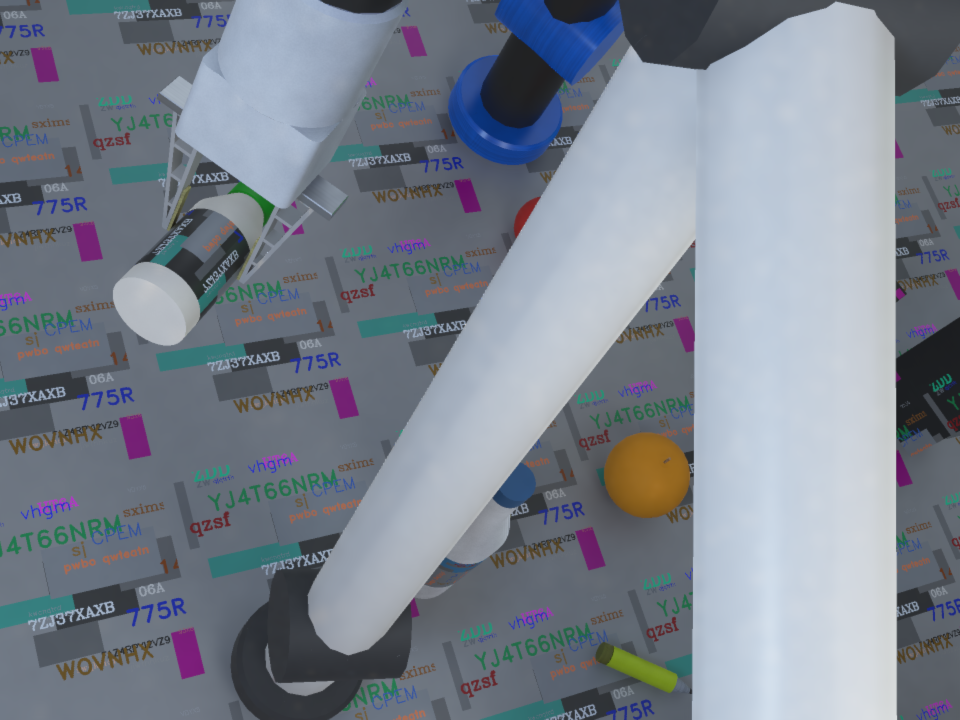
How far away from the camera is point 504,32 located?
1.398 metres

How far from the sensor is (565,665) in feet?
3.706

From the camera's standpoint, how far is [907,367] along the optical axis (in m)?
1.303

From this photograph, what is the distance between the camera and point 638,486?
115.5cm

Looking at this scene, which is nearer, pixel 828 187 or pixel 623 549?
pixel 828 187

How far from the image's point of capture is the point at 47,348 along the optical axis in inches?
42.83

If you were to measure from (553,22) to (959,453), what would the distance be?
2.091ft

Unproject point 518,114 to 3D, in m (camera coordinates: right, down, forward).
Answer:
(0.038, -0.244, 1.284)

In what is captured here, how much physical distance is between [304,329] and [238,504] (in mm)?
178

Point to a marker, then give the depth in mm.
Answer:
(640, 669), 1133 mm

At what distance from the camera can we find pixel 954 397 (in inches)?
50.00

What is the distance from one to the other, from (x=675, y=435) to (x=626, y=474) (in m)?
0.123

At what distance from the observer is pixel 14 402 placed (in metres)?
1.060

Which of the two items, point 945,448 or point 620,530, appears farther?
point 945,448

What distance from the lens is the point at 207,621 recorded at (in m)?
1.042

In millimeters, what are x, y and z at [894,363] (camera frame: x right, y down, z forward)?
(124, 1, 385)

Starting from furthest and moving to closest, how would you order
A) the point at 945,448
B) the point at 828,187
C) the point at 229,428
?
the point at 945,448, the point at 229,428, the point at 828,187
